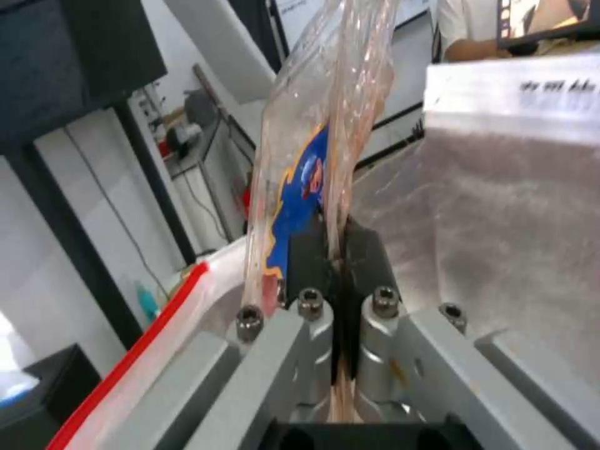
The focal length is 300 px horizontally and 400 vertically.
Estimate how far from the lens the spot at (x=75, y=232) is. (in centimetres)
About 72.7 centimetres
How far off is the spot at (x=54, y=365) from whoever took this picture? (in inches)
About 24.6 inches
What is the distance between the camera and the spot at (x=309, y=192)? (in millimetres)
About 143 millimetres
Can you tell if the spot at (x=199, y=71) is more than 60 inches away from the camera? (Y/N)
Y
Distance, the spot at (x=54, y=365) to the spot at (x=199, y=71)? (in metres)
About 2.117 metres
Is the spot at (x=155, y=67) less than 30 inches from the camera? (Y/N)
N
